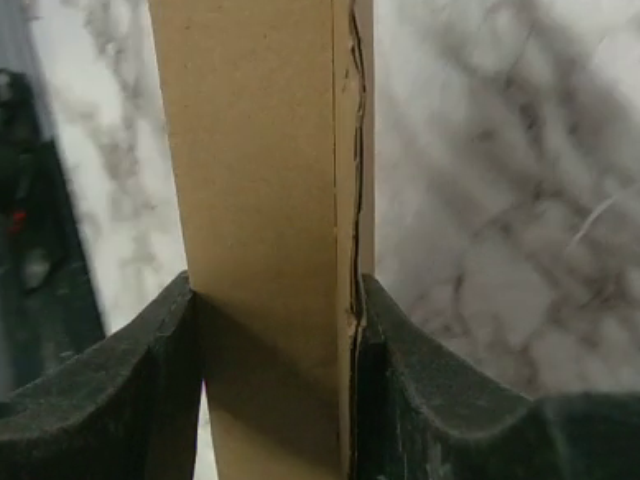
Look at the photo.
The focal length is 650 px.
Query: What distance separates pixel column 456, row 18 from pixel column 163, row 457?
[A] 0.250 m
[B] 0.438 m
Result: A
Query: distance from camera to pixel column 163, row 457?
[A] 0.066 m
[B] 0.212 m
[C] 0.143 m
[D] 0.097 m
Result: D
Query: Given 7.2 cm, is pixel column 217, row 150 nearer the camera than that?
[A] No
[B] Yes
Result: A
